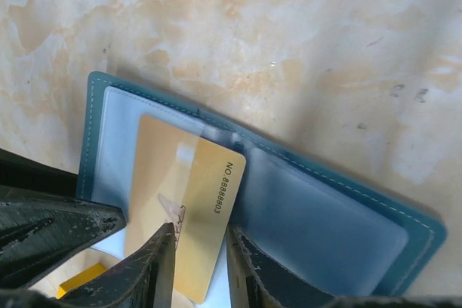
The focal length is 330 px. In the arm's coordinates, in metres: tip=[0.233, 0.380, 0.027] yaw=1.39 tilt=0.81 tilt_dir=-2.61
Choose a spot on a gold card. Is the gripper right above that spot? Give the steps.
Gold card: at (189, 170)
Where the gripper would land: (203, 226)
Offset right in the picture ≈ -0.006 m
Offset up in the picture ≈ 0.026 m
Picture right, in the arm's axes = (cos(yaw), sin(yaw)) = (cos(1.39), sin(1.39)) = (0.180, 0.984)
Picture up, in the arm's axes = (-sin(yaw), cos(yaw)) = (-0.984, 0.180)
Move = offset right · picture right + offset up · picture up = -0.006 · (0.180, 0.984) + 0.026 · (-0.984, 0.180) = (-0.027, -0.001) m
Goal = tip + move = (0.233, 0.380) + (-0.027, -0.001) = (0.206, 0.379) m
Length of the move = √((-0.027)² + (-0.001)²) = 0.027 m
Lined up (within 0.02 m)? 0.027 ≥ 0.02, so no
